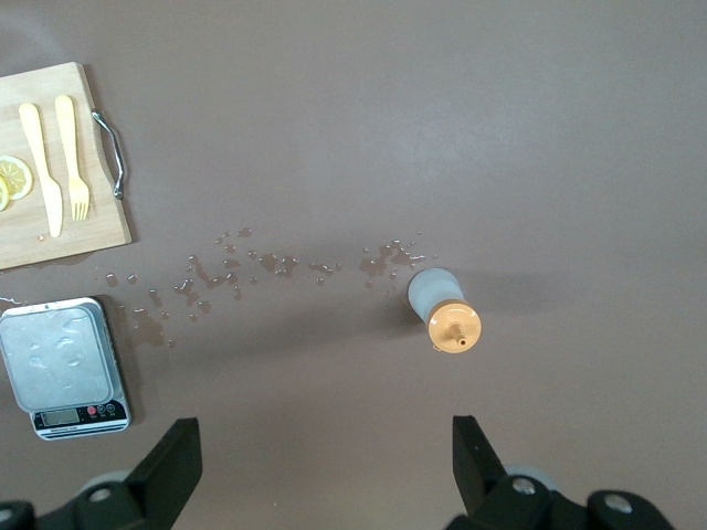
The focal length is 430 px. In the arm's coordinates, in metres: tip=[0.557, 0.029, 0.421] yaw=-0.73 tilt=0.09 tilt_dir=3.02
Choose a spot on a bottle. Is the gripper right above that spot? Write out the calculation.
Bottle: at (435, 295)
Where the gripper would land: (367, 258)
Error right in the image ≈ 0.081 m
Error up in the image ≈ -0.027 m
Image right, in the arm's axes = (cos(yaw), sin(yaw)) = (cos(-0.73), sin(-0.73)) = (0.745, -0.667)
Image up, in the arm's axes = (-sin(yaw), cos(yaw)) = (0.667, 0.745)
Move = error right · image right + error up · image up = 0.081 · (0.745, -0.667) + (-0.027) · (0.667, 0.745) = (0.042, -0.074) m
New position = tip + move = (0.557, 0.029) + (0.042, -0.074) = (0.599, -0.045) m
Distance to move = √(0.042² + (-0.074)²) = 0.085 m
Lined up (within 0.02 m)? 0.085 ≥ 0.02, so no
